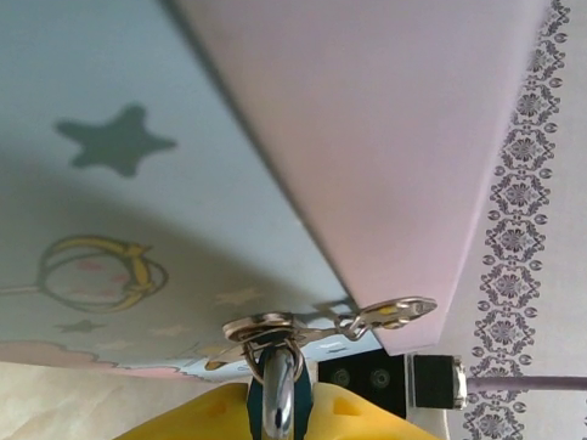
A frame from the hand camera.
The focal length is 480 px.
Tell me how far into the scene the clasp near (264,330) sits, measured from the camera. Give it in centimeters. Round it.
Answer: 8
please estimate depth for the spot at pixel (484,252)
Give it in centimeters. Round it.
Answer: 63
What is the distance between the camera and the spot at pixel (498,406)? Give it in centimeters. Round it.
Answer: 60
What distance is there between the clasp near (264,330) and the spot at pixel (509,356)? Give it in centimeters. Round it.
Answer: 62
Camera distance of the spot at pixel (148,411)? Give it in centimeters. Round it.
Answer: 21
